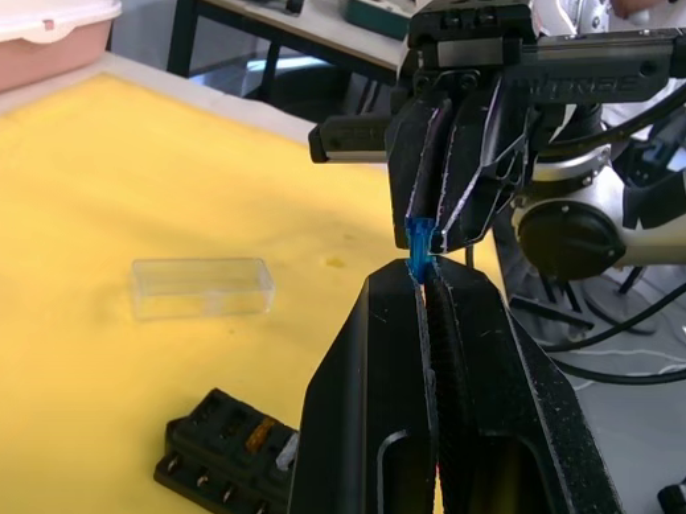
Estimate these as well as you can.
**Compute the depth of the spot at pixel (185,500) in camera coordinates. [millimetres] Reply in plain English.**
The camera is 250 millimetres from the spot at pixel (185,500).

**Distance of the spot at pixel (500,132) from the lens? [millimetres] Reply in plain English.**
Close to 134 millimetres.

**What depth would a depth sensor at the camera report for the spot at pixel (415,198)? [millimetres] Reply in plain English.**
Looks like 116 millimetres.

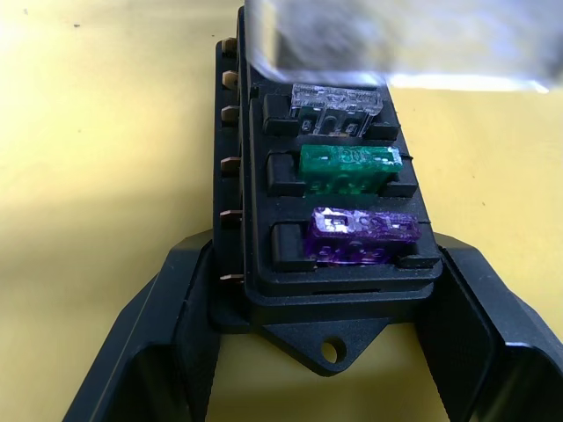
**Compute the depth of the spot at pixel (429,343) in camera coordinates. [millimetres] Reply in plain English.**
The camera is 78 millimetres from the spot at pixel (429,343).

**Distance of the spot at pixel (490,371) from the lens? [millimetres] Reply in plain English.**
Close to 60 millimetres.

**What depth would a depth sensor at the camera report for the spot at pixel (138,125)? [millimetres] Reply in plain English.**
Looks like 122 millimetres.

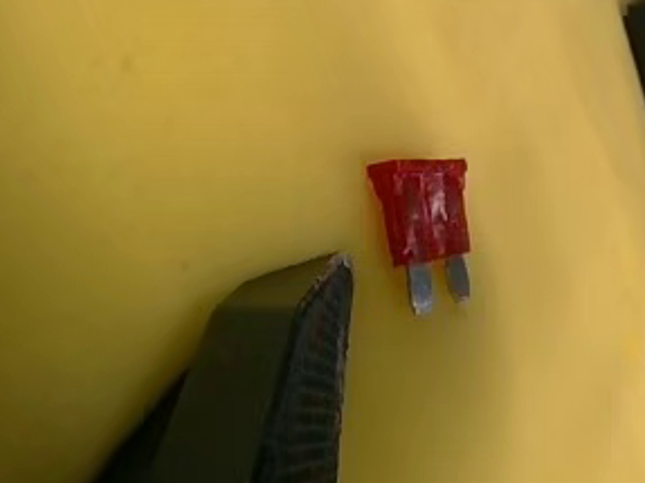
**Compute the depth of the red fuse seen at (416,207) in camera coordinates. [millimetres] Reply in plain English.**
The camera is 114 millimetres from the red fuse seen at (416,207).

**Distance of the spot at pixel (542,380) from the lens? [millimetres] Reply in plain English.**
Close to 136 millimetres.

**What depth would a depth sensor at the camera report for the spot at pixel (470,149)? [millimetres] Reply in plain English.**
Looks like 136 millimetres.

